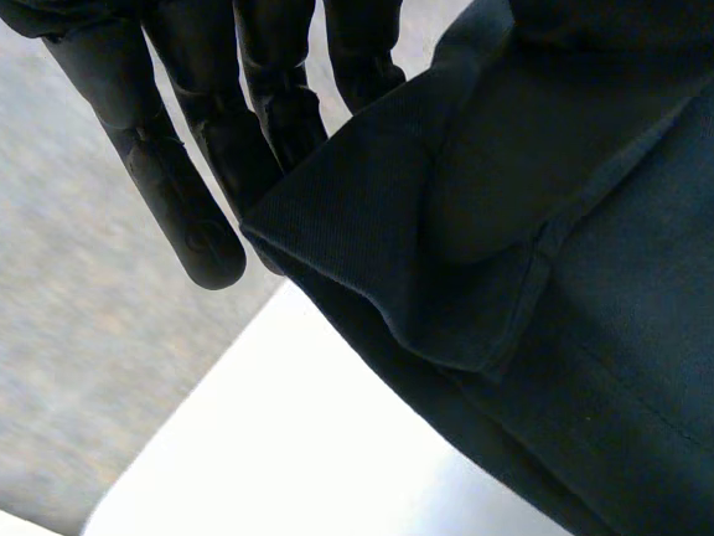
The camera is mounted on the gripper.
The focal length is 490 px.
1. depth from camera for pixel <125, 458>
a. 49 in b. 13 in c. 25 in d. 93 in
c
2. From this vantage point, how far off is pixel <58, 168>?
a. 37 in b. 22 in
b
3. distance from camera to pixel <342, 109>?
a. 44 in b. 70 in c. 28 in d. 110 in
c
4. Please tell me the depth of pixel <133, 283> as seen from the camera.
a. 39 in b. 15 in c. 24 in
c
5. Is the separation between pixel <303, 484> and the camera under 9 in?
a. No b. Yes
a
6. Depth of pixel <135, 295> from the viewer?
a. 24 in b. 50 in
a
7. Not the pixel distance, the real one: how far is pixel <133, 283> from pixel <229, 441>?
a. 23 in b. 9 in c. 15 in d. 37 in
b
8. Calculate the distance from pixel <125, 458> to pixel <58, 168>.
a. 30 in b. 15 in
b
